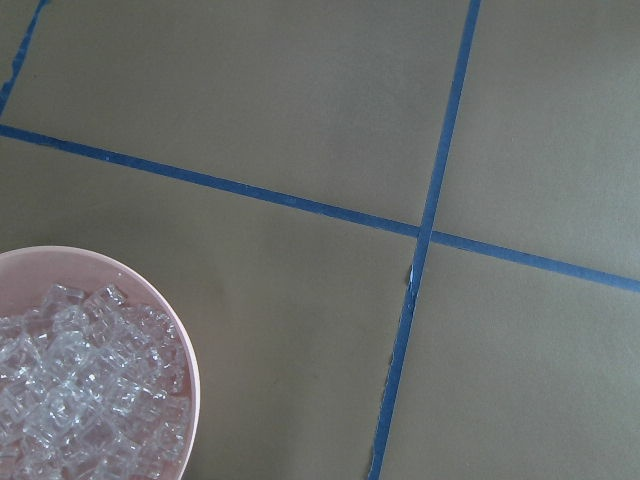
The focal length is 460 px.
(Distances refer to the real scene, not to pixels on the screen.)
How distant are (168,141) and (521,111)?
32.6 centimetres

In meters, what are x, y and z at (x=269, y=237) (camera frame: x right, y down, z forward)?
(-0.045, -0.001, 0.402)

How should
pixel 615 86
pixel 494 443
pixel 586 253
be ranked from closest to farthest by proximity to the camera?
1. pixel 494 443
2. pixel 586 253
3. pixel 615 86

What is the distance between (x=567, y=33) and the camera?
446 millimetres

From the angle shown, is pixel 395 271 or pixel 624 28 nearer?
pixel 395 271

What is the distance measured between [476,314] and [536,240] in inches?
3.38

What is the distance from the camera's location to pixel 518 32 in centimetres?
44.5

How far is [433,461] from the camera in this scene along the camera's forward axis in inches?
14.53

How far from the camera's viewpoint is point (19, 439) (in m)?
0.33

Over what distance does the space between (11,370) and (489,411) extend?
36.7 centimetres

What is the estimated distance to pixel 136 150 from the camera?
0.42 m

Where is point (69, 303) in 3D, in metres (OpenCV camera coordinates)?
(-0.191, 0.049, 0.351)

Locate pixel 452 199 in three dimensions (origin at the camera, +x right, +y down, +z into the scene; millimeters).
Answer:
(117, -35, 411)

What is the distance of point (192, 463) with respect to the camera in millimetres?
367

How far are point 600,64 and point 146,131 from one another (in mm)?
432

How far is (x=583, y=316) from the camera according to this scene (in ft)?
1.29

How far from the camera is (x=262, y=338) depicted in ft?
1.26

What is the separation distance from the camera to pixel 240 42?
43.9 centimetres

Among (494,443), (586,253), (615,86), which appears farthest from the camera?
(615,86)

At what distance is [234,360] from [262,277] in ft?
0.24

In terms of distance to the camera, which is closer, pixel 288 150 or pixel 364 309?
pixel 364 309

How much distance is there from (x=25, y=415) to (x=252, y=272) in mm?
192

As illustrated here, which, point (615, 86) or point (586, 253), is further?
point (615, 86)
